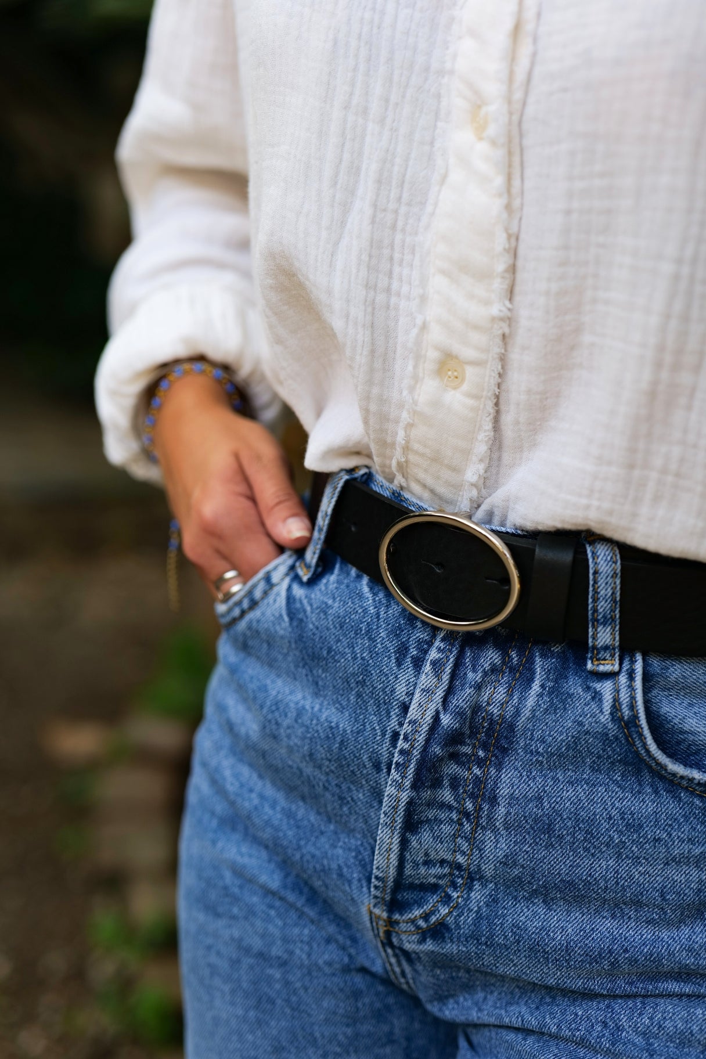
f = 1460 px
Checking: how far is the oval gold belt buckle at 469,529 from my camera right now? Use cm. Approximately 57.1 cm
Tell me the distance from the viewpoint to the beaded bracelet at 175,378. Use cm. Approximately 75.2 cm
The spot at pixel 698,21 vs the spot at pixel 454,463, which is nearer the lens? The spot at pixel 698,21
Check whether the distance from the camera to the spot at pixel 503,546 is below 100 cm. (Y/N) Y
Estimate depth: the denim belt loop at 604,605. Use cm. Approximately 56.0 cm
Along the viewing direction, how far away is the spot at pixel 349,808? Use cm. Approximately 62.5 cm
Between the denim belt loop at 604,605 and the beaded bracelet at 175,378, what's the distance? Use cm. Approximately 28.8 cm
